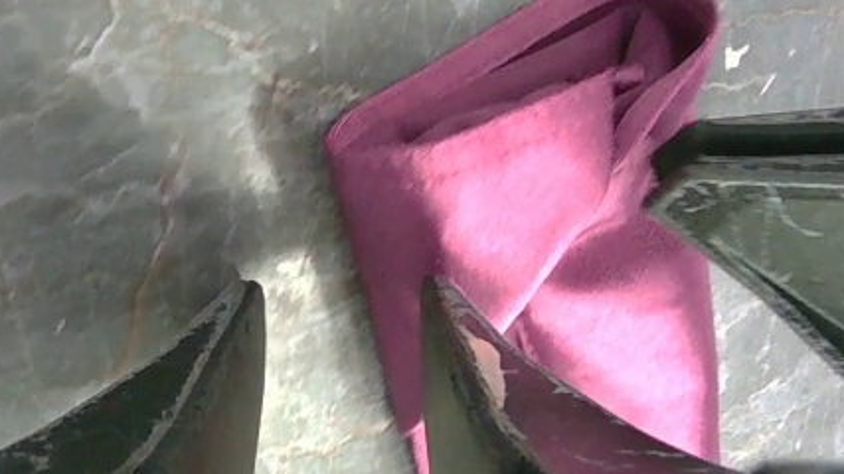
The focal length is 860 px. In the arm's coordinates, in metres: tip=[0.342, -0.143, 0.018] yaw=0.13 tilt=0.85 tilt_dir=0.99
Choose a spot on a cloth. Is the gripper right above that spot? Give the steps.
Cloth: pixel (489, 158)
Going straight down, the gripper lands at: (300, 280)
Gap right in the picture ≈ 0.028 m
Gap up in the picture ≈ 0.023 m
Picture right, in the arm's axes = (cos(yaw), sin(yaw)) = (cos(0.13), sin(0.13)) = (0.992, 0.130)
Picture up, in the arm's axes = (-sin(yaw), cos(yaw)) = (-0.130, 0.992)
Move = gap right · picture right + gap up · picture up = 0.028 · (0.992, 0.130) + 0.023 · (-0.130, 0.992) = (0.025, 0.026) m
Goal = tip + move = (0.342, -0.143) + (0.025, 0.026) = (0.367, -0.117) m
Length of the move = √(0.025² + 0.026²) = 0.036 m
Lined up (within 0.02 m)? 0.036 ≥ 0.02, so no
